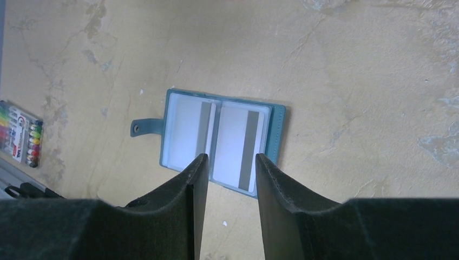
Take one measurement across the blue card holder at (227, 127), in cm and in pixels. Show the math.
True size: about 17.3 cm
Edges: (130, 129), (278, 153)
Apparent size = sqrt((278 - 130)^2 + (153 - 129)^2) = 150 px
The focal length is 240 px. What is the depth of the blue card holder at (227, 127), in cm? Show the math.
Distance from the camera = focal length * true size / apparent size = 240 * 17.3 / 150 = 27.7 cm
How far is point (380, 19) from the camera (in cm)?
20.7
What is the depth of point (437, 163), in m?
0.195
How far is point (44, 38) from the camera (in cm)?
42.5
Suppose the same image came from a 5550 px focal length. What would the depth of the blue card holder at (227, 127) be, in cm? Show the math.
Distance from the camera = focal length * true size / apparent size = 5550 * 17.3 / 150 = 640.1 cm
